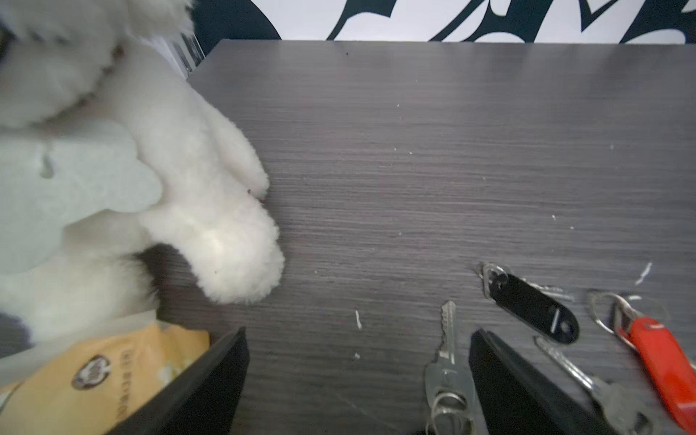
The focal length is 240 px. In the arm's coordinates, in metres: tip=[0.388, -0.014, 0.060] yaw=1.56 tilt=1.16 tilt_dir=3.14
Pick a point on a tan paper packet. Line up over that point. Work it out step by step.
Tan paper packet: at (94, 381)
Going straight down, the gripper lands at: (355, 368)
Error right in the image ≈ -0.098 m
Error up in the image ≈ -0.009 m
Image right, in the arm's axes = (cos(yaw), sin(yaw)) = (cos(1.56), sin(1.56)) = (0.011, 1.000)
Image up, in the arm's axes = (-sin(yaw), cos(yaw)) = (-1.000, 0.011)
Move = error right × image right + error up × image up = -0.098 × (0.011, 1.000) + (-0.009) × (-1.000, 0.011) = (0.008, -0.098) m
Target = tip + move = (0.388, -0.014) + (0.008, -0.098) = (0.396, -0.112) m
Length of the move = √(0.008² + (-0.098)²) = 0.098 m
Lined up before the move (within 0.02 m)? 0.098 ≥ 0.02, so no
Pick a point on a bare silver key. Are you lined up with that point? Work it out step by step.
Bare silver key: at (448, 361)
Going straight down, the gripper lands at: (355, 368)
Error right in the image ≈ 0.050 m
Error up in the image ≈ 0.003 m
Image right, in the arm's axes = (cos(yaw), sin(yaw)) = (cos(1.56), sin(1.56)) = (0.011, 1.000)
Image up, in the arm's axes = (-sin(yaw), cos(yaw)) = (-1.000, 0.011)
Move = error right × image right + error up × image up = 0.050 × (0.011, 1.000) + 0.003 × (-1.000, 0.011) = (-0.002, 0.050) m
Target = tip + move = (0.388, -0.014) + (-0.002, 0.050) = (0.386, 0.036) m
Length of the move = √((-0.002)² + 0.050²) = 0.050 m
Lined up (within 0.02 m)? 0.050 ≥ 0.02, so no
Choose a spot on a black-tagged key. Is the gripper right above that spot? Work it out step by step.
Black-tagged key: at (534, 313)
Going straight down, the gripper lands at: (355, 368)
Error right in the image ≈ 0.106 m
Error up in the image ≈ 0.025 m
Image right, in the arm's axes = (cos(yaw), sin(yaw)) = (cos(1.56), sin(1.56)) = (0.011, 1.000)
Image up, in the arm's axes = (-sin(yaw), cos(yaw)) = (-1.000, 0.011)
Move = error right × image right + error up × image up = 0.106 × (0.011, 1.000) + 0.025 × (-1.000, 0.011) = (-0.024, 0.106) m
Target = tip + move = (0.388, -0.014) + (-0.024, 0.106) = (0.364, 0.092) m
Length of the move = √((-0.024)² + 0.106²) = 0.109 m
Lined up (within 0.02 m)? 0.109 ≥ 0.02, so no
